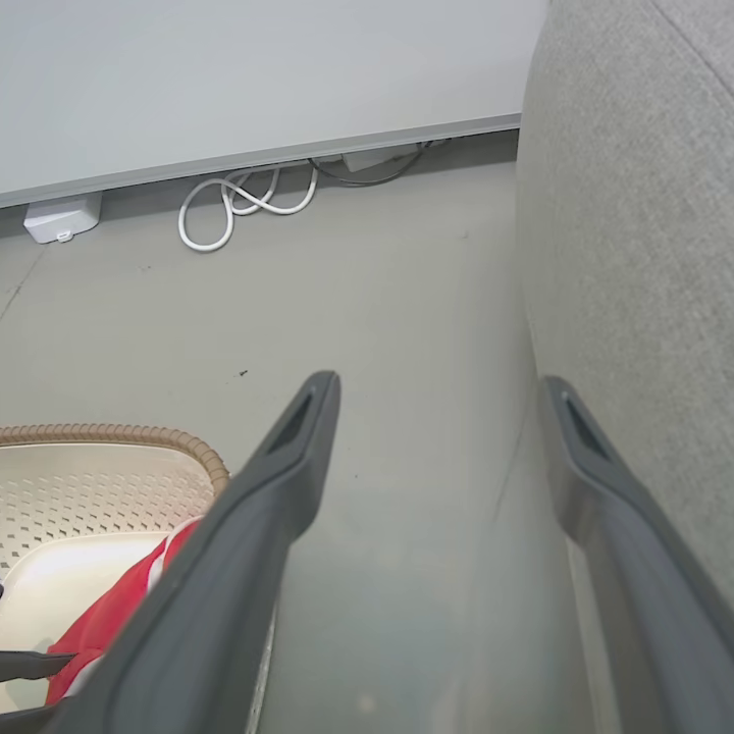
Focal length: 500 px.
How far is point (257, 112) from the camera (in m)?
0.59
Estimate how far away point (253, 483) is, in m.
0.08
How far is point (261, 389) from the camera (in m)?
0.51
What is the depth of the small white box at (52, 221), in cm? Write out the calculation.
Physical size ≈ 9.8 cm
Opposite edges: (25, 226), (99, 214)
Size in pixels = √((99 - 25)² + (226 - 214)²) = 75 px
Distance from the camera = focal length × physical size / size in pixels = 500 × 9.8 / 75 = 65.3 cm
